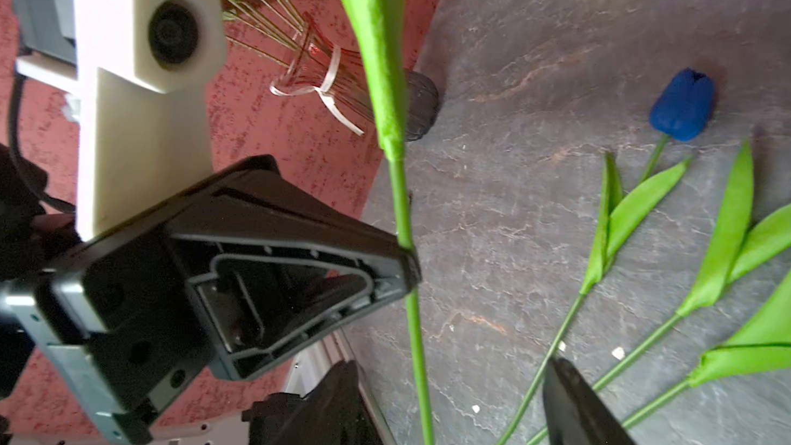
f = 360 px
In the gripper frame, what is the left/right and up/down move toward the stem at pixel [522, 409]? Right: 2.6in and down: 8.6in.
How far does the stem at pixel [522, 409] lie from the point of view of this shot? 12.3in.
